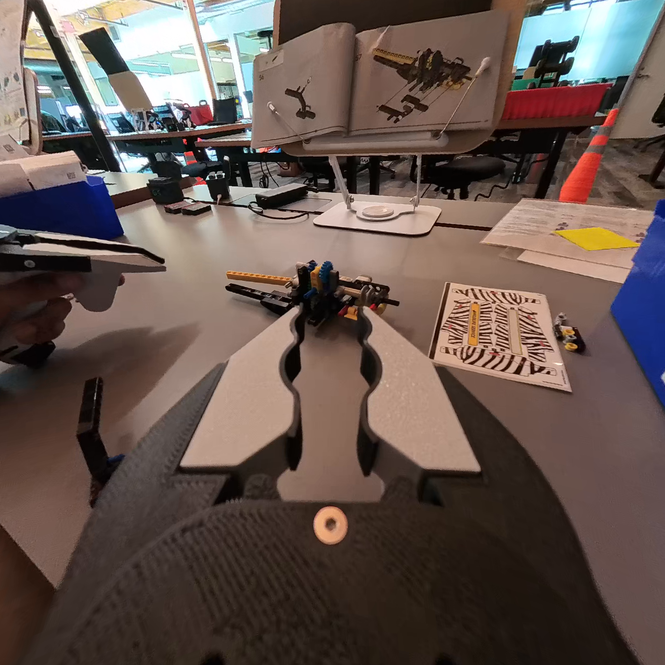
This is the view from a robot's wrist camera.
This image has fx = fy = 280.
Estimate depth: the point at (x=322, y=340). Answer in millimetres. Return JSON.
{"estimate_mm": 278}

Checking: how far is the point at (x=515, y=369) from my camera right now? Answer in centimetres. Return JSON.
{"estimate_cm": 23.4}

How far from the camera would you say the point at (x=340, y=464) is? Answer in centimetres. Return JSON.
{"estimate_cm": 18.2}

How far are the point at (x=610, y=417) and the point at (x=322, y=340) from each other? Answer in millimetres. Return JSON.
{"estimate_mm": 226}

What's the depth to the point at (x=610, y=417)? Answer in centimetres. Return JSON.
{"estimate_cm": 19.4}

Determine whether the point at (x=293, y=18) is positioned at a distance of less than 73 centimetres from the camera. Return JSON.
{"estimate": true}

